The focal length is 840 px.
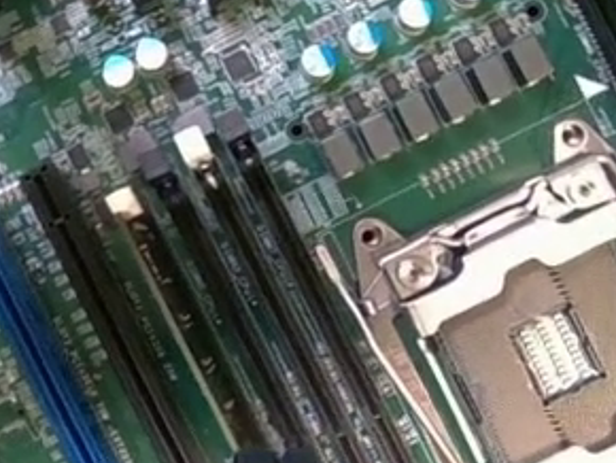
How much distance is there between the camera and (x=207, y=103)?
0.211 metres

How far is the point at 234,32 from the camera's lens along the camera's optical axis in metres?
0.212

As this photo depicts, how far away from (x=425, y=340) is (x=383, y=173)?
43 mm

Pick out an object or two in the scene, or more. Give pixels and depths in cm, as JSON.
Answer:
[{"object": "open socket", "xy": [553, 357], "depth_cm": 21.6}]

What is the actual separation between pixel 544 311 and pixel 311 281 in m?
0.058

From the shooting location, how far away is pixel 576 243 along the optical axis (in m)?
0.209

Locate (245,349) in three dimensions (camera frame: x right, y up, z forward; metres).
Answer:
(-0.016, -0.030, 0.210)

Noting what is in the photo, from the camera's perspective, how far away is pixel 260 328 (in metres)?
0.210

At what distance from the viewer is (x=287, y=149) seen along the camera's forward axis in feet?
0.698

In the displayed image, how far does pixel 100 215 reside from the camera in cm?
20.8

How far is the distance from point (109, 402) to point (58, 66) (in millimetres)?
87

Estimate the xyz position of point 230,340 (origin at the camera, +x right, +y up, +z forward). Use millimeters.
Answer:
(-20, -27, 209)

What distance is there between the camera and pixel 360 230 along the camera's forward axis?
0.213 metres

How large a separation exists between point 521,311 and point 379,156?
53 millimetres

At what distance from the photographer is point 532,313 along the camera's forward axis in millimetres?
215
